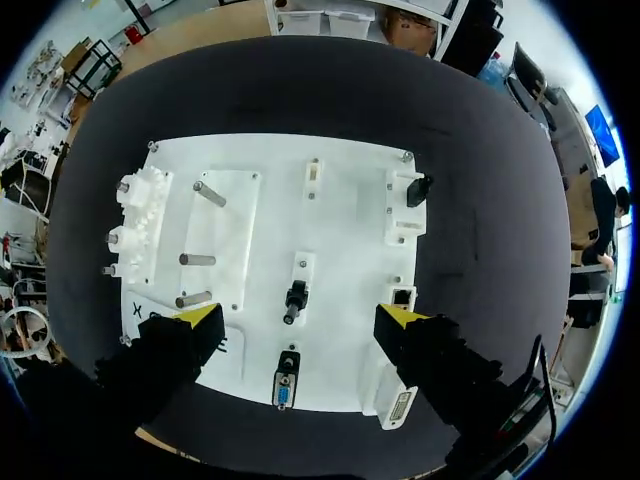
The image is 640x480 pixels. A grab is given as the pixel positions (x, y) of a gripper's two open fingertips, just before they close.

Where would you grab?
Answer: [[292, 180], [333, 179]]

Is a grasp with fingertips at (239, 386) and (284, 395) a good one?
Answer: No

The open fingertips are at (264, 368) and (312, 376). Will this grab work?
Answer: Yes

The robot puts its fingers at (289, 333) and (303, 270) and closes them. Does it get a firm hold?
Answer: Yes

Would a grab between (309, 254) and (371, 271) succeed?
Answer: No

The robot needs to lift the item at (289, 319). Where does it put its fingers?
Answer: [[255, 280], [335, 318]]

